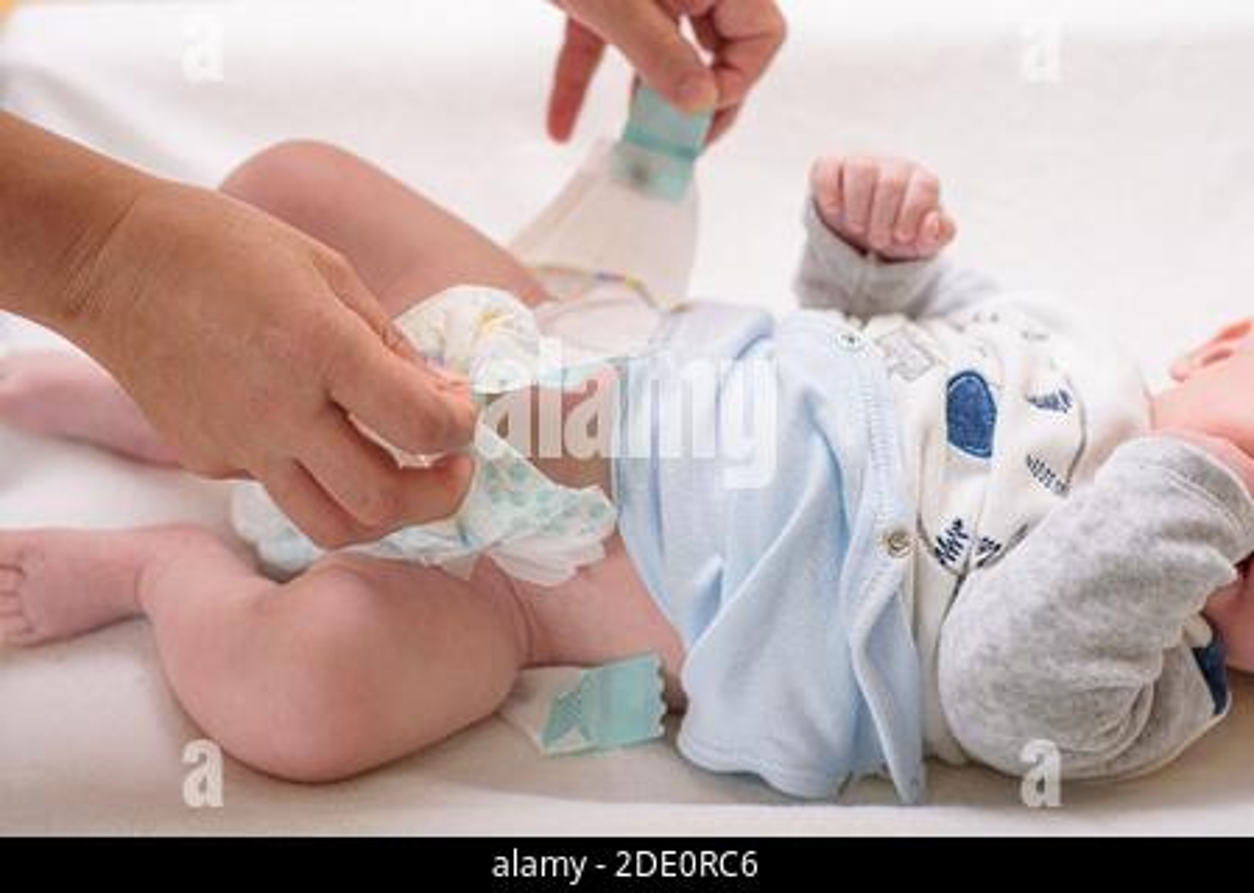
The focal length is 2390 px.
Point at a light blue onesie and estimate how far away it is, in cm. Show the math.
Position in the image: (777, 545)
Edge pixels: (721, 305), (828, 796)
Apparent size = sqrt((828 - 721)**2 + (796 - 305)**2) = 503 px
True size ~ 16.7 cm
Depth = focal length * true size / apparent size = 2390 * 16.7 / 503 = 79.3 cm
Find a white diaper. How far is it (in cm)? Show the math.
Position in the image: (501, 473)
Edge pixels: (294, 573), (579, 350)
Apparent size = sqrt((579 - 294)**2 + (573 - 350)**2) = 362 px
True size ~ 12.4 cm
Depth = focal length * true size / apparent size = 2390 * 12.4 / 362 = 81.9 cm
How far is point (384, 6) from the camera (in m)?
1.078
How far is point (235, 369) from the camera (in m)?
0.652
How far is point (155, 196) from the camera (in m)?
0.666
